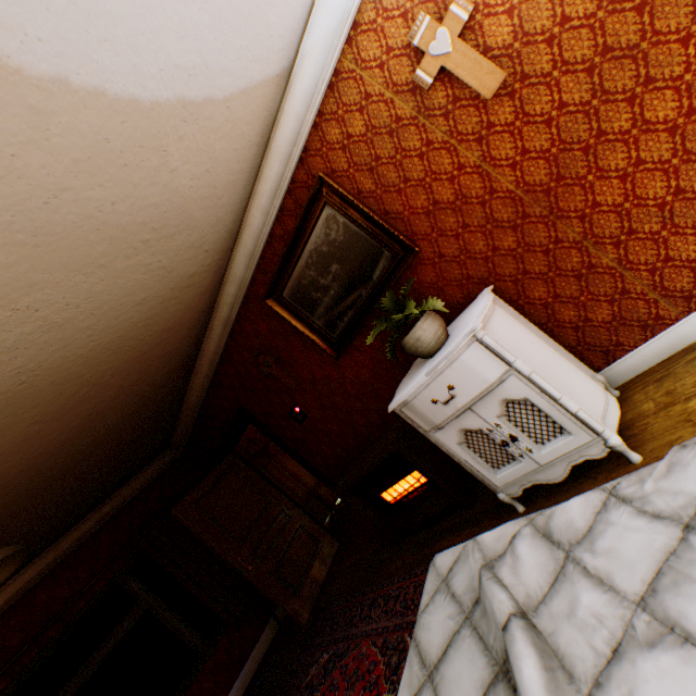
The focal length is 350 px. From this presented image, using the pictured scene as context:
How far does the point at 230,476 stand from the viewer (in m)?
5.33

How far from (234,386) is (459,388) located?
325 centimetres

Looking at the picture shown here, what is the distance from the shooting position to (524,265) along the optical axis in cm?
245

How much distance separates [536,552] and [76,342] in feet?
9.52

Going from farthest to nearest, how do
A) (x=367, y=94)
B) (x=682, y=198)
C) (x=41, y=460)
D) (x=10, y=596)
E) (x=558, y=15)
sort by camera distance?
(x=10, y=596), (x=41, y=460), (x=367, y=94), (x=682, y=198), (x=558, y=15)

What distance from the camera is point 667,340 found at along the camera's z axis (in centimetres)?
229

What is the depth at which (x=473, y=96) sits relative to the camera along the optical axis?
6.99 ft

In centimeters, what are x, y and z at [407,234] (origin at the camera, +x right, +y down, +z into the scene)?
(46, -88, 269)

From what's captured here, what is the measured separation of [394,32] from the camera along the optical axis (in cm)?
215

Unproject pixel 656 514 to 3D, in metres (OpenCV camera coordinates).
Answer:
(0.63, 0.34, 0.71)

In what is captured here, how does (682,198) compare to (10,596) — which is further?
(10,596)

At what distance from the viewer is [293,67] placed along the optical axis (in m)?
2.39

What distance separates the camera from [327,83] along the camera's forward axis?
242 cm

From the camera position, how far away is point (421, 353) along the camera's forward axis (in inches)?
94.3

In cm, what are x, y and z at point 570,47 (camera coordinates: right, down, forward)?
(119, -161, 186)

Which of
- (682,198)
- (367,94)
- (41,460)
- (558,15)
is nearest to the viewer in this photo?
(558,15)

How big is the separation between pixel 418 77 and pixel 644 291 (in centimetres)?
197

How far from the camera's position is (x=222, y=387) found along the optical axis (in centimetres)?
470

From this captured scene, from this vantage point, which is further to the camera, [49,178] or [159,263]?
[159,263]

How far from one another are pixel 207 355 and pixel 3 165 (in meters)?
3.10

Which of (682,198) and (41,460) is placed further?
(41,460)

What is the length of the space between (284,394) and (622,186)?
3.56 m

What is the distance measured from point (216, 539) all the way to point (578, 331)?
15.7 ft
